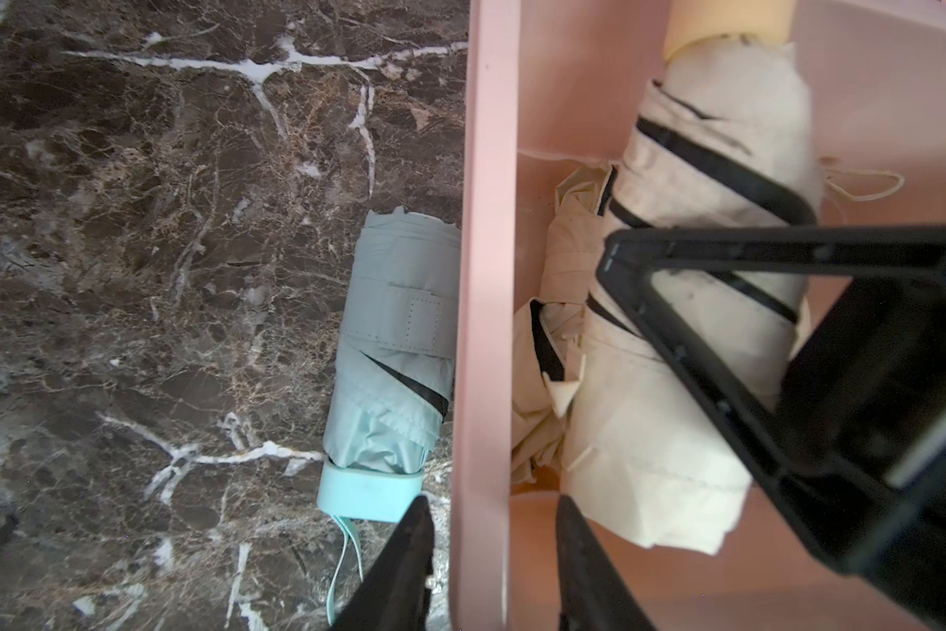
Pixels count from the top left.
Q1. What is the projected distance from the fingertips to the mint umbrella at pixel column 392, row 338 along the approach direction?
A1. approx. 9.7 centimetres

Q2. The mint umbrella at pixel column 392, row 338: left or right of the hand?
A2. left

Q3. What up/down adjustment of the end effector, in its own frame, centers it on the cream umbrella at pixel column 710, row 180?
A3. 7.6 centimetres up

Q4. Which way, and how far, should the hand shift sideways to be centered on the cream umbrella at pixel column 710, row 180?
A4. 5.6 centimetres to the right

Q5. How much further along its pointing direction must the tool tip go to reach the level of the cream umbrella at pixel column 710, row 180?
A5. approx. 3.4 centimetres

